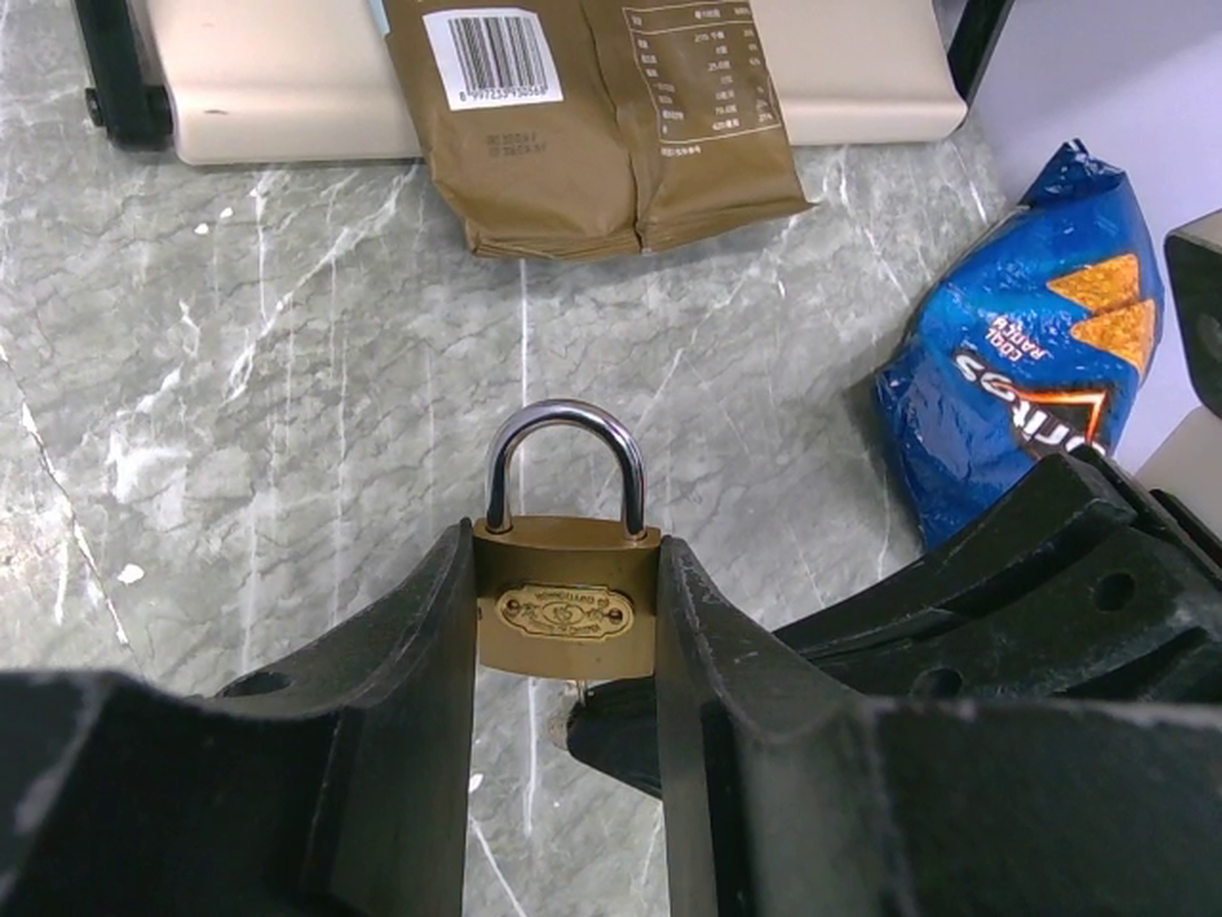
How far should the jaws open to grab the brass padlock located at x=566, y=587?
~3.4 cm

